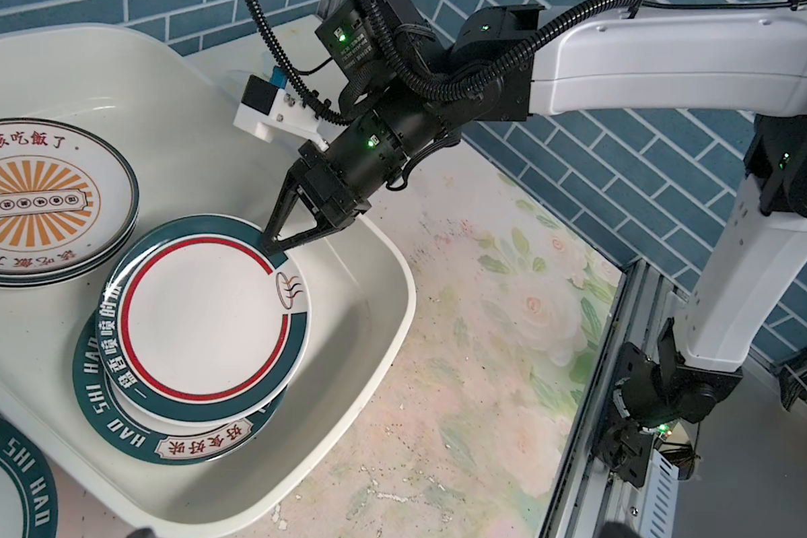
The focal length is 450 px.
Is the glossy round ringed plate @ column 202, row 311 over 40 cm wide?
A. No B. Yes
A
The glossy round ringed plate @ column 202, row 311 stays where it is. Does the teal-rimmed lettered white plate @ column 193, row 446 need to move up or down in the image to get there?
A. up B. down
A
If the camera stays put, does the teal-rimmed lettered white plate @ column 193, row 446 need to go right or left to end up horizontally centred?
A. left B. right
B
